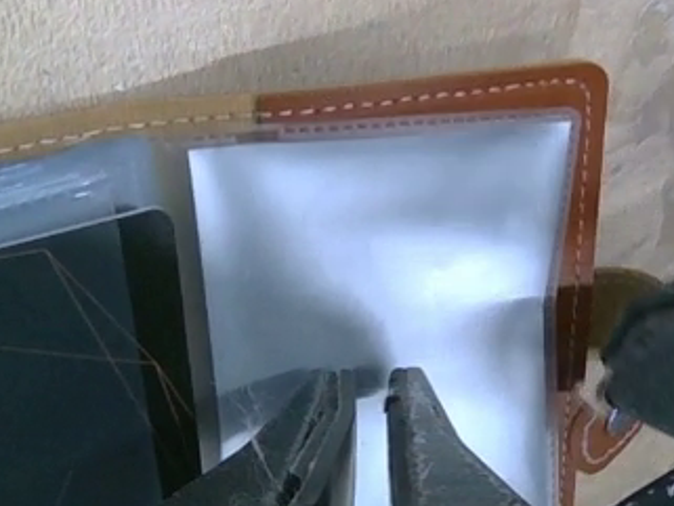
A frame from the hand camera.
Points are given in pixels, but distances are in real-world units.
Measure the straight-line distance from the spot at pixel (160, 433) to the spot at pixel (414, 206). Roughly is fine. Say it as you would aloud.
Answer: Fifty-four millimetres
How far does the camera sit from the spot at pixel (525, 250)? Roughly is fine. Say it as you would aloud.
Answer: One hundred fifty-three millimetres
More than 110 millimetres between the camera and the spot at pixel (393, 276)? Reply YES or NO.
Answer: YES
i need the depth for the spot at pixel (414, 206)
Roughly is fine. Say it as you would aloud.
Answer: One hundred forty-seven millimetres
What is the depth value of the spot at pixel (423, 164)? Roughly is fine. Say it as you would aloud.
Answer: One hundred forty-six millimetres
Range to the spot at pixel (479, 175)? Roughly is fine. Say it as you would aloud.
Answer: One hundred forty-nine millimetres
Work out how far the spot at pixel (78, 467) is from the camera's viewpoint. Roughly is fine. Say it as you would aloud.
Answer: One hundred forty-one millimetres
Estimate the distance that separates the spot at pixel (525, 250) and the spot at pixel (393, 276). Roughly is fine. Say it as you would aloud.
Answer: Twenty-four millimetres
